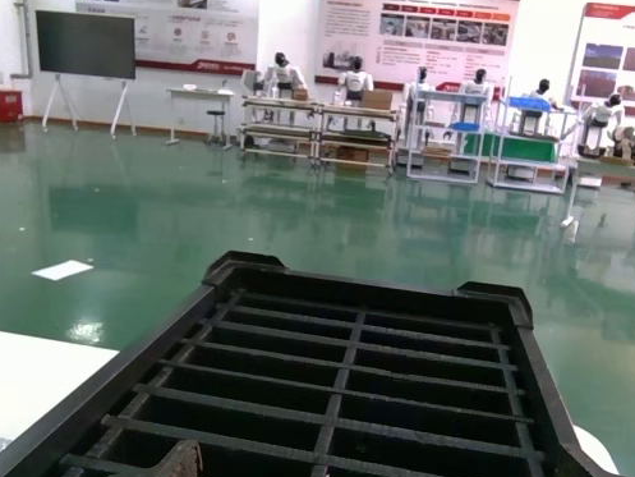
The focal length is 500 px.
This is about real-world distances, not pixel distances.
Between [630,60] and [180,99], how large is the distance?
226.21 inches

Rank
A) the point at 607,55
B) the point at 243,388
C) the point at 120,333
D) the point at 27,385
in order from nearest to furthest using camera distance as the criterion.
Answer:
1. the point at 243,388
2. the point at 27,385
3. the point at 120,333
4. the point at 607,55

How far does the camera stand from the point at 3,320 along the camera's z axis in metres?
2.19

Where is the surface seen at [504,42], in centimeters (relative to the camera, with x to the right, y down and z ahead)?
(234.3, -245.8, 614.6)

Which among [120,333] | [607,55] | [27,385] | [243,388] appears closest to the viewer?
[243,388]

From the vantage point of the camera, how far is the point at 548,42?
604.4cm

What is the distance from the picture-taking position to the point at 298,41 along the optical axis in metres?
6.58

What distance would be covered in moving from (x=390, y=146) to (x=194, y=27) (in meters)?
3.04

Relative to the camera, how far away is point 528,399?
0.39m

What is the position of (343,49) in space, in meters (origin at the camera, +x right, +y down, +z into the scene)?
(0.334, -2.447, 6.473)

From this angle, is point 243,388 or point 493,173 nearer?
point 243,388

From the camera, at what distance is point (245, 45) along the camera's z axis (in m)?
6.60

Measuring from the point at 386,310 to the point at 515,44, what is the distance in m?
6.57

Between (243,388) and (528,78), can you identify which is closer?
(243,388)

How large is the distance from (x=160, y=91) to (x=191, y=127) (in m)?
0.61

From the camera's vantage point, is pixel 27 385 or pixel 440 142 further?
pixel 440 142

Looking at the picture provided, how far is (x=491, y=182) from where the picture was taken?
5.94 m

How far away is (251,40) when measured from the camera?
6582mm

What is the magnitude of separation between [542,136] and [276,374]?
6.12m

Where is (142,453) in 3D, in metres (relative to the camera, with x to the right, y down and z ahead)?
(-0.116, 0.142, 0.336)

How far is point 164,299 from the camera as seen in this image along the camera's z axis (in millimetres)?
2493

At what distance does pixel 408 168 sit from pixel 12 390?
580.0 centimetres

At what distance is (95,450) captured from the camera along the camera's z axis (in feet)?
1.07
